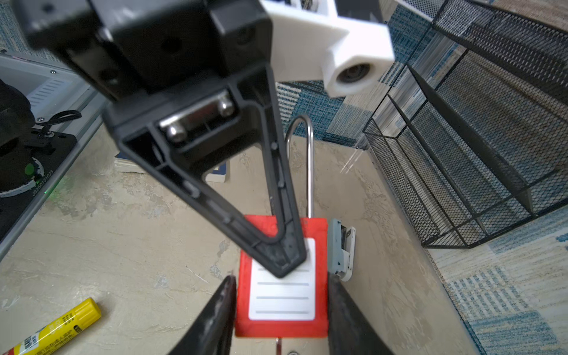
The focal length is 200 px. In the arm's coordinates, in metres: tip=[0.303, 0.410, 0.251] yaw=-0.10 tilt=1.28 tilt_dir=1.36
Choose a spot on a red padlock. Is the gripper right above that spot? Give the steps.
Red padlock: pixel (281, 328)
Where the gripper would land: (278, 289)
Error right in the picture: about -0.003 m
Error up in the picture: about -0.015 m
Picture right, in the arm's axes = (cos(yaw), sin(yaw)) = (cos(-0.10), sin(-0.10)) = (0.995, -0.100)
Picture up, in the arm's axes = (-sin(yaw), cos(yaw)) = (0.100, 0.995)
Move = error right * picture right + error up * picture up = -0.003 * (0.995, -0.100) + (-0.015) * (0.100, 0.995) = (-0.004, -0.015) m
Target = tip + move = (0.303, 0.410) + (-0.004, -0.015) = (0.299, 0.395) m
Length of the move = sqrt((-0.004)^2 + (-0.015)^2) = 0.016 m
Lined up (within 0.02 m)? 0.016 < 0.02, so yes
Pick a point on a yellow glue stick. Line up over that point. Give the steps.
Yellow glue stick: pixel (55, 328)
Where the gripper would land: (278, 289)
Error right in the picture: about -0.160 m
Error up in the picture: about 0.012 m (as if seen from straight overhead; perspective puts the point's pixel below the landing spot)
Picture right, in the arm's axes = (cos(yaw), sin(yaw)) = (cos(-0.10), sin(-0.10)) = (0.995, -0.100)
Picture up, in the arm's axes = (-sin(yaw), cos(yaw)) = (0.100, 0.995)
Move = error right * picture right + error up * picture up = -0.160 * (0.995, -0.100) + 0.012 * (0.100, 0.995) = (-0.158, 0.028) m
Target = tip + move = (0.303, 0.410) + (-0.158, 0.028) = (0.145, 0.438) m
Length of the move = sqrt((-0.158)^2 + 0.028^2) = 0.160 m
Lined up before moving (within 0.02 m)? 0.160 >= 0.02, so no
